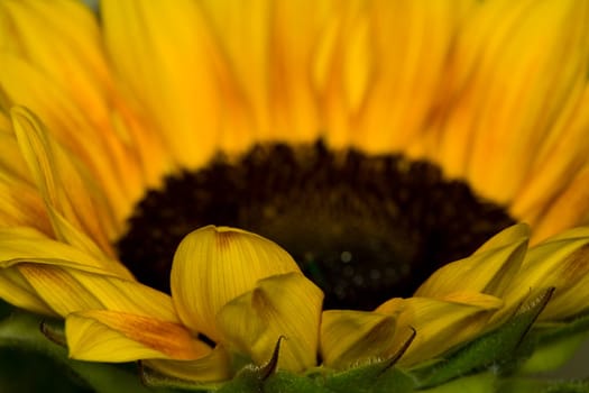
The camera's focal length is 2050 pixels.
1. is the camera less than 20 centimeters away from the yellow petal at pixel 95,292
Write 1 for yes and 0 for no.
0
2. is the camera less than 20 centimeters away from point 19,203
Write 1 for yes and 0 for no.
0
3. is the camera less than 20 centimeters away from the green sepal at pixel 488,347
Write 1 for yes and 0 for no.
0
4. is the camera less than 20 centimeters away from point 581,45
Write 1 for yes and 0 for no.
0
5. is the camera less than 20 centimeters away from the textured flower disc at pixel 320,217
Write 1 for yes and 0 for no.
0
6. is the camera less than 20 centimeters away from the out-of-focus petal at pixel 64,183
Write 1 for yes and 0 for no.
0
